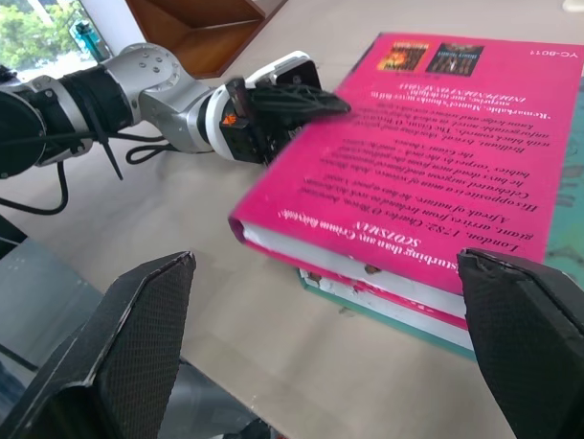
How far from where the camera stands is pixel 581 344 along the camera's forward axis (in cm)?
5.9

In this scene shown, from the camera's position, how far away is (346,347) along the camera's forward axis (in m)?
0.218

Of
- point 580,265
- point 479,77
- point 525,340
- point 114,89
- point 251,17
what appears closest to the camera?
point 525,340

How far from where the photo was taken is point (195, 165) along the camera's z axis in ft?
1.294

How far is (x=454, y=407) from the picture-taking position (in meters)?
0.180

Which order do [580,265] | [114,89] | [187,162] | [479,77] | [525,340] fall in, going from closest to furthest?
[525,340] < [580,265] < [479,77] < [114,89] < [187,162]

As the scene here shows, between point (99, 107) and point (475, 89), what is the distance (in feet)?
0.934

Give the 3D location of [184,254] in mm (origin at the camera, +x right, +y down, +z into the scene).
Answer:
(-28, 9, 97)

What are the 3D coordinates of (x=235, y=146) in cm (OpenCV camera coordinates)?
(-4.4, -5.8, 29.7)

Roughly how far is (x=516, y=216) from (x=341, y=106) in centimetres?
12.7

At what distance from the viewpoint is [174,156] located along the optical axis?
0.419m

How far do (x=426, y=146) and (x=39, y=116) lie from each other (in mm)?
272

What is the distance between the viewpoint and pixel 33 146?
0.275 m

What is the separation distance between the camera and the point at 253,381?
22.2cm

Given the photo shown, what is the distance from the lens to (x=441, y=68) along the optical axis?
0.864 feet

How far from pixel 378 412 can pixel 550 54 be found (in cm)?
25.2

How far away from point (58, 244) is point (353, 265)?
32.3cm

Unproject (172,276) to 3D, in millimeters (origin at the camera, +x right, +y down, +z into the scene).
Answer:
(-27, 13, 86)

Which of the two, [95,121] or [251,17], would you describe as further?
[251,17]

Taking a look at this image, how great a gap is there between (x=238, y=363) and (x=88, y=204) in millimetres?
277

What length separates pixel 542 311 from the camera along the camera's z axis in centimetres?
6.6

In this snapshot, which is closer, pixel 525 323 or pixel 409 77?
pixel 525 323
